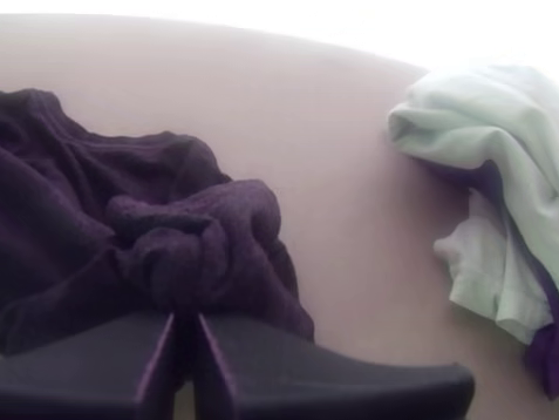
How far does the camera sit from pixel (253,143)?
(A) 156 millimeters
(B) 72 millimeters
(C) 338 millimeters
C
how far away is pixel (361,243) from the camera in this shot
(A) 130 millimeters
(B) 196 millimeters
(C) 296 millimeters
C
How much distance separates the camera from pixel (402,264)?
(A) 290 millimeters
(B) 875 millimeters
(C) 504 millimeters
A
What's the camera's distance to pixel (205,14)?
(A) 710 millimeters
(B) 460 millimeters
B
